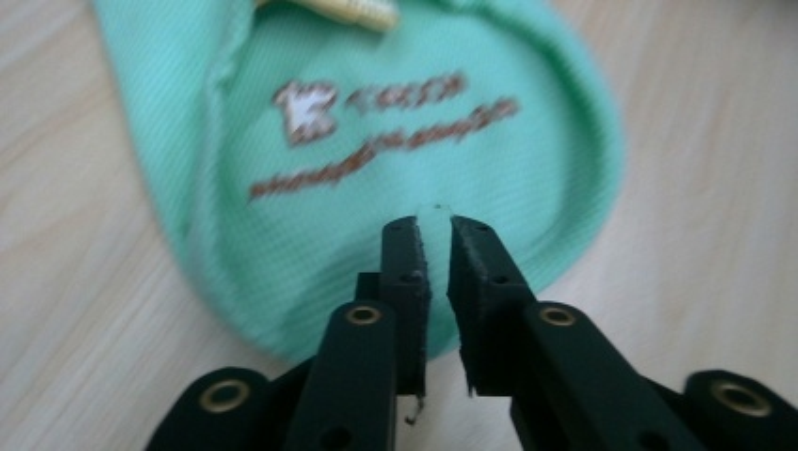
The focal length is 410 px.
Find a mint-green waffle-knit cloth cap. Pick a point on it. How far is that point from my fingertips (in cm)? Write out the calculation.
Where the fingertips would meet: pixel (433, 252), depth ≈ 11.4 cm
Mint-green waffle-knit cloth cap: pixel (322, 126), depth ≈ 13.3 cm
Forward = object depth − fingertip depth = 13.3 − 11.4 = 1.9 cm
Right of the fingertips ≈ -3.5 cm
Down from the fingertips ≈ -4.0 cm
Total distance = √(forward² + right² + down²) = √(1.9² + (-3.5)² + (-4.0)²) = 5.6 cm
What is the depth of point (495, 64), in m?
0.15
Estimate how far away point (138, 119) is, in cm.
12.6
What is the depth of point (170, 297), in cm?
11.1
